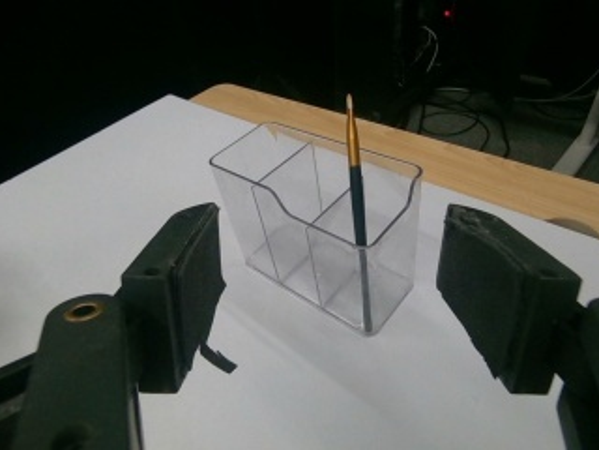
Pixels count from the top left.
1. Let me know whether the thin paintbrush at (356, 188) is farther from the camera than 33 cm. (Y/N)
N
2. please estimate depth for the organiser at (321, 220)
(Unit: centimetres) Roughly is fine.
I'd estimate 25 cm.
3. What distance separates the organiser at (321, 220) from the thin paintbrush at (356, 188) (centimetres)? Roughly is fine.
Around 3 cm, point to point.
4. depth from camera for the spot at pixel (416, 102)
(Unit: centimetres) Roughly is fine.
The spot at pixel (416, 102) sits about 182 cm away.
